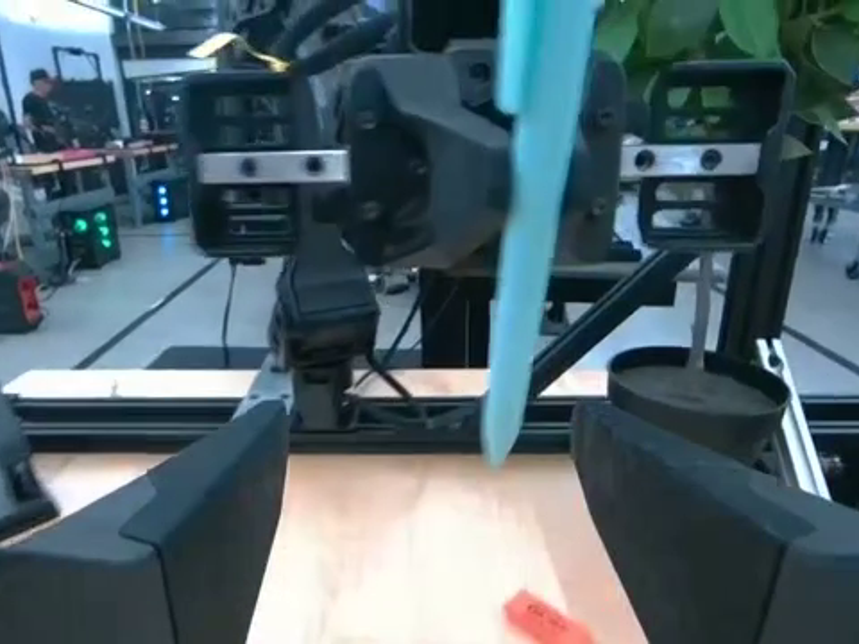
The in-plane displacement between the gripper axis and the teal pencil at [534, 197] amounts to 1.8 centimetres right and 4.2 centimetres up.
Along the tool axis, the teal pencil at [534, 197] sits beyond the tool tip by 1.0 centimetres.
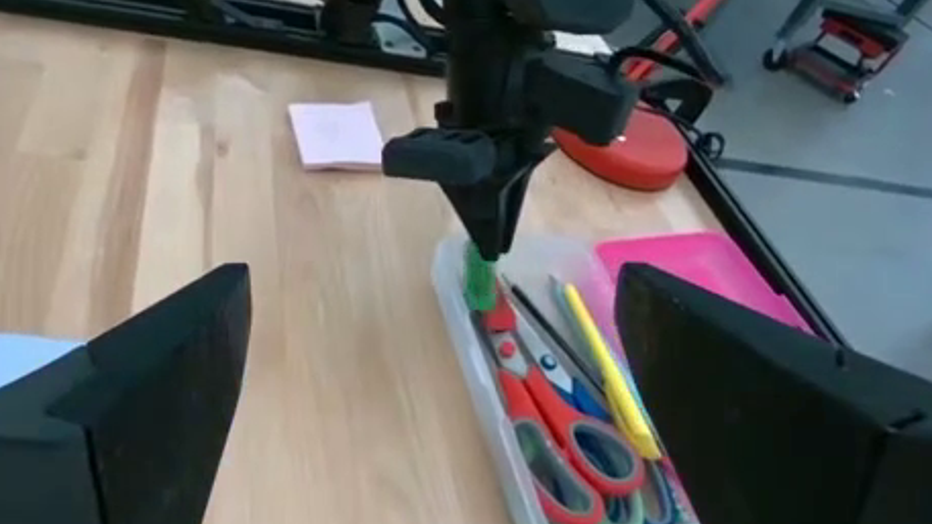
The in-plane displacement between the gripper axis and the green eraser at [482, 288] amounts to 6.5 centimetres right and 17.4 centimetres down.
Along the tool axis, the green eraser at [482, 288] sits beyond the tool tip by 29.4 centimetres.
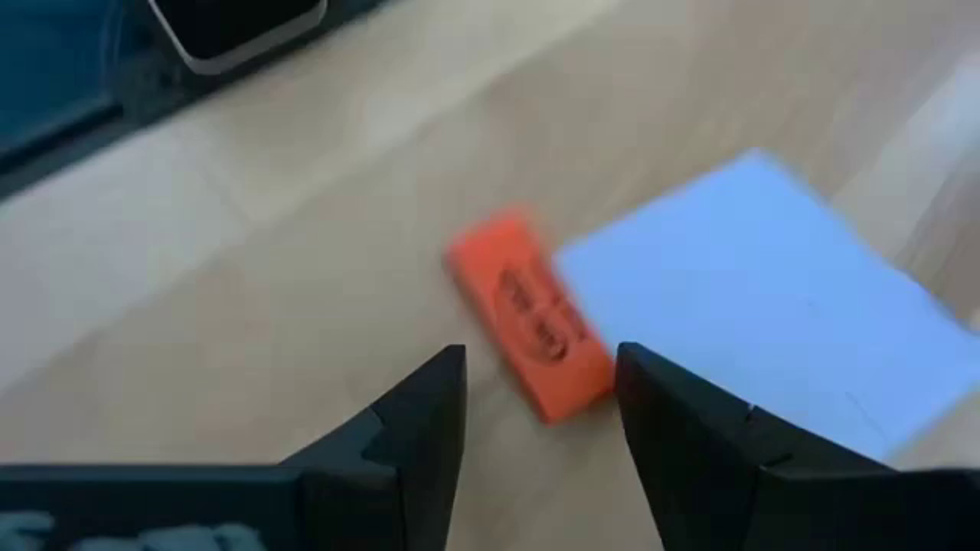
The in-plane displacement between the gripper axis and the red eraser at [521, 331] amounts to 0.4 centimetres left and 0.4 centimetres up.
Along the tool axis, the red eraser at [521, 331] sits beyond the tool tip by 0.7 centimetres.
